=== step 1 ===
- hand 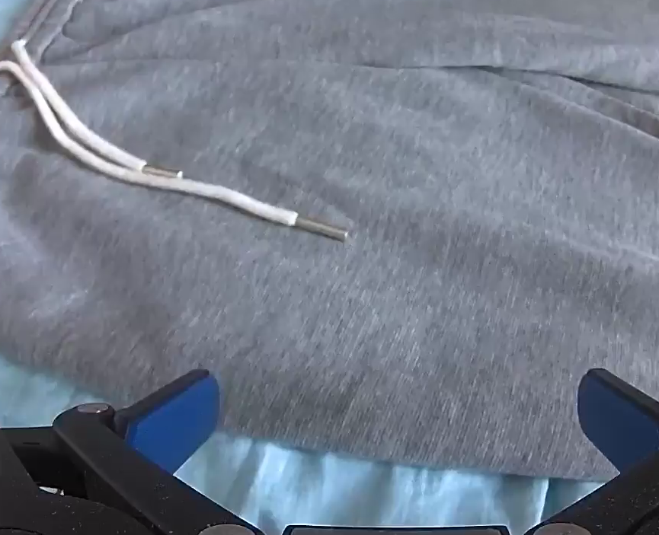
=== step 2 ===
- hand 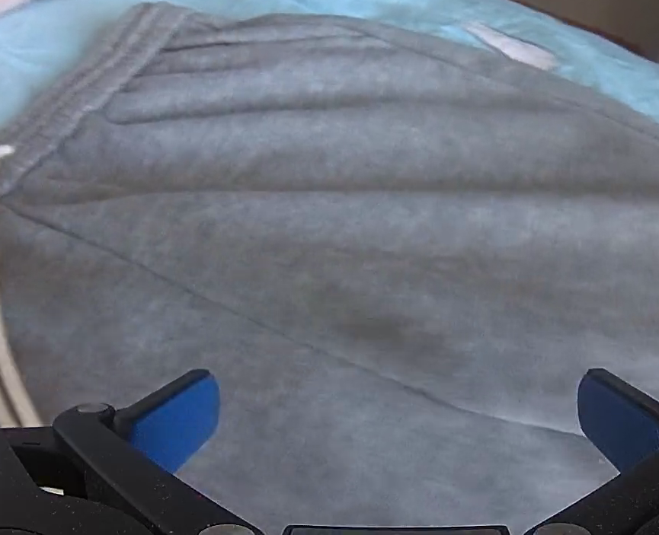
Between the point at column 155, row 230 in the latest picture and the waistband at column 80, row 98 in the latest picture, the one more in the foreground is the point at column 155, row 230 in the latest picture.
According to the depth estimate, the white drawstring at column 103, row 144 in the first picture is 10.7 inches from the camera.
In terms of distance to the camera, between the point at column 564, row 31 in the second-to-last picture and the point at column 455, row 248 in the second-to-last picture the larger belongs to the point at column 564, row 31 in the second-to-last picture.
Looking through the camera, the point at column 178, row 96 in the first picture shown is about 11.6 inches away.
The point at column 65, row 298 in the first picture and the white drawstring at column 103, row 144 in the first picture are 3.4 inches apart.
